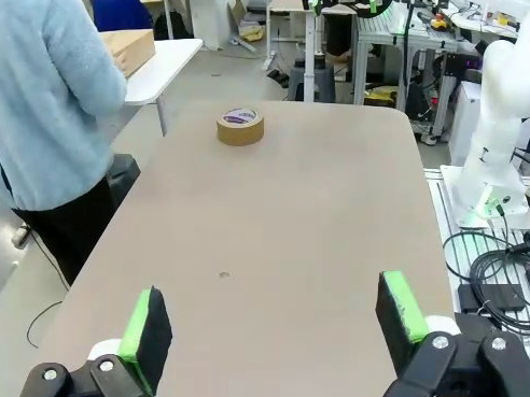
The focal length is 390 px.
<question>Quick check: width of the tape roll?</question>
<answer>Roughly 10.4 centimeters</answer>
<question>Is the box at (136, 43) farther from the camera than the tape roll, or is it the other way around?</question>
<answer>The box</answer>
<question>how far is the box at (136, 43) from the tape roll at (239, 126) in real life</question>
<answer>Roughly 70.5 centimeters</answer>
